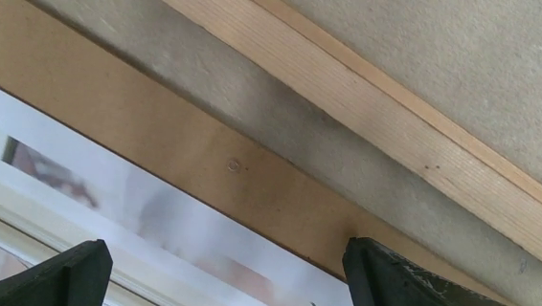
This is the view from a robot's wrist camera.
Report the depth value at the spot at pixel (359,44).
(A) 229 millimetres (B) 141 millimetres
B
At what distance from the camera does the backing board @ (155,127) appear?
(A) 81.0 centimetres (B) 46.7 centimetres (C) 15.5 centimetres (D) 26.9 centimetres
C
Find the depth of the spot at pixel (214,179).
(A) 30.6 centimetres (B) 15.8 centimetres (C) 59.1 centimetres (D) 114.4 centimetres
B
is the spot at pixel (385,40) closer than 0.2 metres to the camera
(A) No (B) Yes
B
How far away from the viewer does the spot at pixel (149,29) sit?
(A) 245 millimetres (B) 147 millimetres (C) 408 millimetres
B
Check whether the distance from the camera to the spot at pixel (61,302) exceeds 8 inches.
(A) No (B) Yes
A
